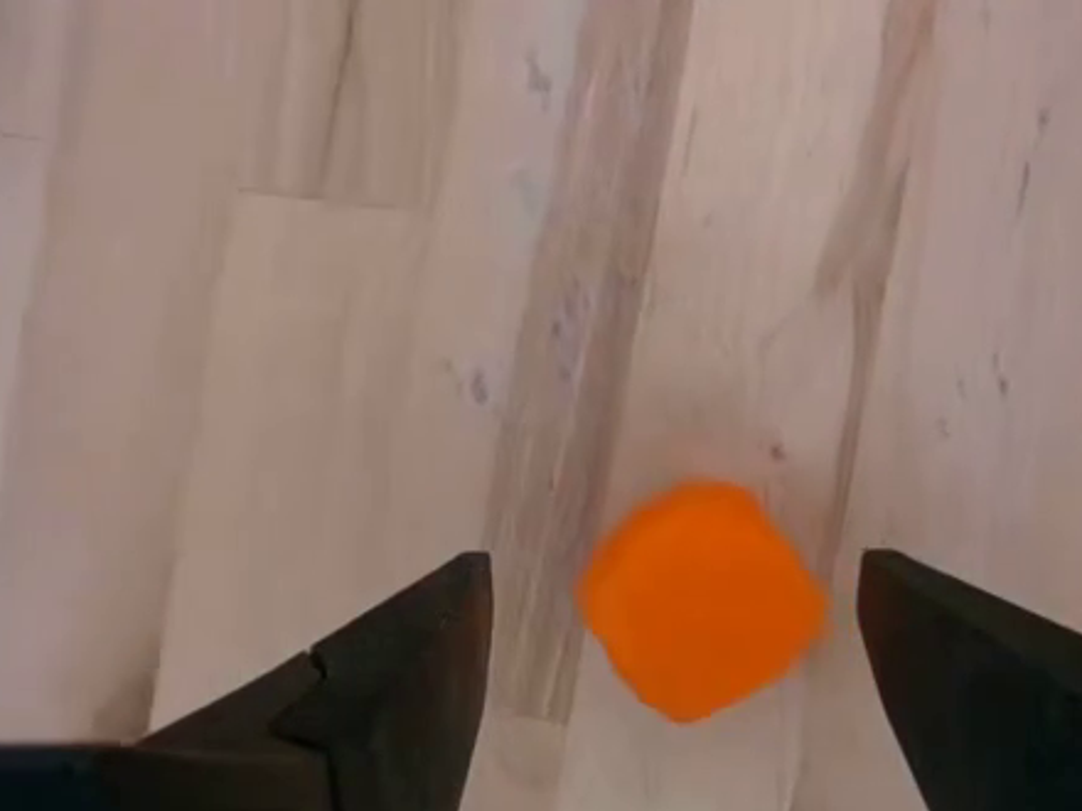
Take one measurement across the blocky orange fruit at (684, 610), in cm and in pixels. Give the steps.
Real size ≈ 3.6 cm
Edge pixels: (613, 664), (784, 536)
Size in pixels = sqrt((784 - 613)^2 + (664 - 536)^2) = 214 px
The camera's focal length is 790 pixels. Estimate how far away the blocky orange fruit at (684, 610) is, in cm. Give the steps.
Distance from the camera = focal length * real size / size in pixels = 790 * 3.6 / 214 = 13.3 cm
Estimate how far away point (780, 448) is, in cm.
16.0
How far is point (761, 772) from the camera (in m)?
0.160
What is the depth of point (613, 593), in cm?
13.4
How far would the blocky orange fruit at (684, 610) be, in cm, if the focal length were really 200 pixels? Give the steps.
Distance from the camera = focal length * real size / size in pixels = 200 * 3.6 / 214 = 3.4 cm
